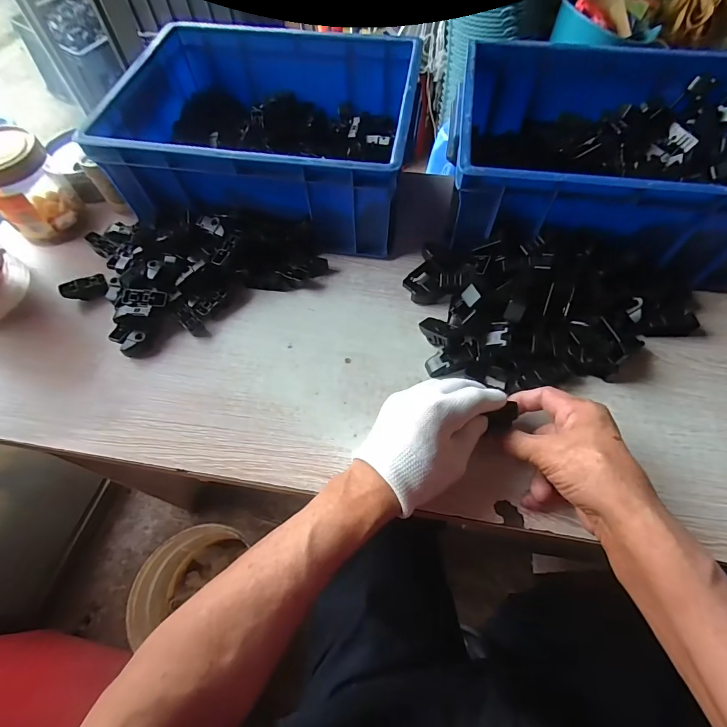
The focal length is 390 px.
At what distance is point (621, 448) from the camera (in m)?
0.286

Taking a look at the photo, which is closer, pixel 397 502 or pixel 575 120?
pixel 397 502

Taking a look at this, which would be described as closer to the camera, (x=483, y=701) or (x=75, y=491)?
(x=483, y=701)

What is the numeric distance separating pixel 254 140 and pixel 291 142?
0.051 meters

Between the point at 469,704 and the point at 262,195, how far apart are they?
1.730 ft

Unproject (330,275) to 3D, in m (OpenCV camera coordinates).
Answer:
(-0.040, -0.107, 0.478)

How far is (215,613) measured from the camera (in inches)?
10.59

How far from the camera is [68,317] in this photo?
0.461 m

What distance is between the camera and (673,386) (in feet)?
1.304

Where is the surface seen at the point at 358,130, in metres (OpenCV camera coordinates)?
(-0.007, -0.322, 0.542)

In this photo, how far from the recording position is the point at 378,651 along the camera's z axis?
43.9cm

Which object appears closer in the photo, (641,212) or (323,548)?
(323,548)

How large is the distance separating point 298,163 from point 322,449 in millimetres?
278

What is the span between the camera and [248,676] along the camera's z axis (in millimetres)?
267

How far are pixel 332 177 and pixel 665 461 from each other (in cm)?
41.5

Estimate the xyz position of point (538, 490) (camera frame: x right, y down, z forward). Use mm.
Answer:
(145, 105, 323)

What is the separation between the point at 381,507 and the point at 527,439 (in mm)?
132

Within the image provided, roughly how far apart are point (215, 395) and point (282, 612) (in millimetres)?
212

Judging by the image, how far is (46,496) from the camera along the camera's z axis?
3.314 feet

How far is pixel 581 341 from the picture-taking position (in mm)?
395

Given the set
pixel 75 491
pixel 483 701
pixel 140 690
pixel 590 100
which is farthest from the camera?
pixel 75 491

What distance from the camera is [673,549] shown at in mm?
241

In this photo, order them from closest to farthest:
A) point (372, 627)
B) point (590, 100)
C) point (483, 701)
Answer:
1. point (483, 701)
2. point (372, 627)
3. point (590, 100)
